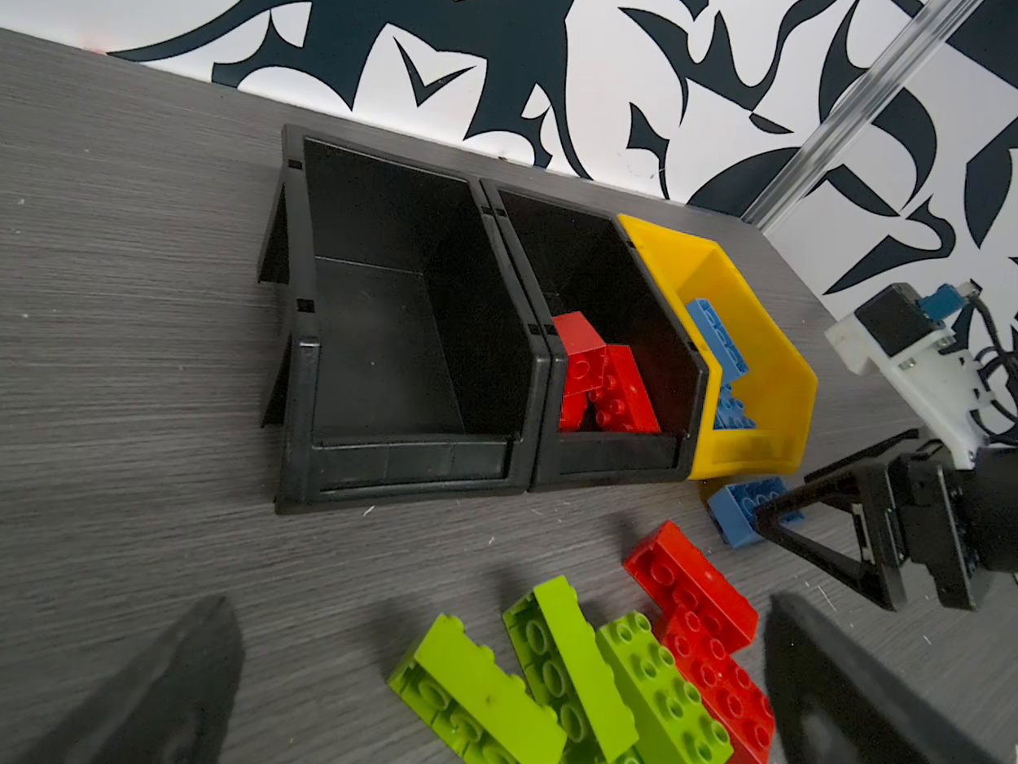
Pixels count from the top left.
Question: In a top-bottom mirrored copy of this photo, which side shows the yellow bin @ column 690, row 266, left or right?
Answer: Right.

Question: Holding which one near the lens would let the robot see less of the scene, the lime green lego @ column 478, row 708 or the outer black bin @ column 407, row 392?
Answer: The outer black bin.

Question: For the sentence 'the outer black bin @ column 407, row 392 is ___ than the lime green lego @ column 478, row 708', which word would give a wrong statement, bigger or smaller?
Answer: Smaller.

Question: If the yellow bin @ column 690, row 266 were slid sideways to the nearer side edge of the photo, which edge would it reach, right or left?
Answer: Right.

